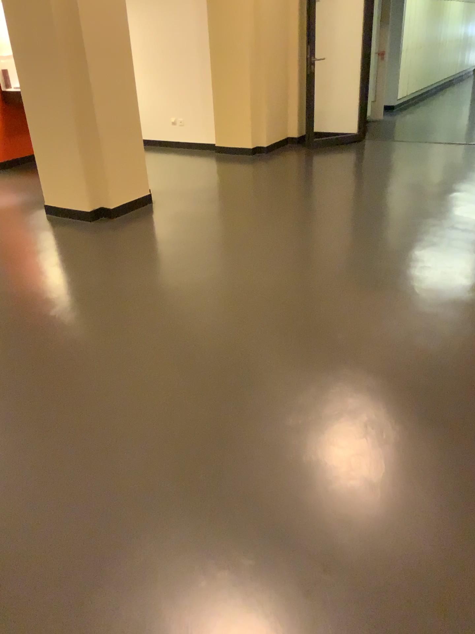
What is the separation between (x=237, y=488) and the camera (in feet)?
5.98

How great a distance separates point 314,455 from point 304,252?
2.03 meters

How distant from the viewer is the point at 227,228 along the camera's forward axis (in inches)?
168

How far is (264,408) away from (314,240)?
2.02m

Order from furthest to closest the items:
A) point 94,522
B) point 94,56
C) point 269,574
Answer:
point 94,56, point 94,522, point 269,574

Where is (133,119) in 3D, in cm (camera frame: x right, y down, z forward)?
(-91, -169, 462)

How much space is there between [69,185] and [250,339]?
270cm

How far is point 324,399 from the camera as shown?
2.24 meters

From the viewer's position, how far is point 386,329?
273cm

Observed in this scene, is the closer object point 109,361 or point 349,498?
point 349,498

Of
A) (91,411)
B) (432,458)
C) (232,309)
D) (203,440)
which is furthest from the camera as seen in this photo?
(232,309)

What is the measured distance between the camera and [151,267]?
3619 millimetres

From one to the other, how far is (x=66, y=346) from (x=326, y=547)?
5.65 feet

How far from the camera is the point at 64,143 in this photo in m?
4.39

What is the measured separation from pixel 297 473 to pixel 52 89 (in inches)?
145

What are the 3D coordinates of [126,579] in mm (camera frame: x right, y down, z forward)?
(-324, 790, 1529)

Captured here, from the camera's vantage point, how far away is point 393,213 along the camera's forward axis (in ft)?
14.4

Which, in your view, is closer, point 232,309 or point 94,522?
point 94,522

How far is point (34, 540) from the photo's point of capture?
5.47ft

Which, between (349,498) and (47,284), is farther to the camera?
(47,284)

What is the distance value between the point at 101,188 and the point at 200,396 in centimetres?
283

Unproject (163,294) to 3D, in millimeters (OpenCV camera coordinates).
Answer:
(-454, -95, 3234)

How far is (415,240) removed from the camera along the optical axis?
12.6 feet
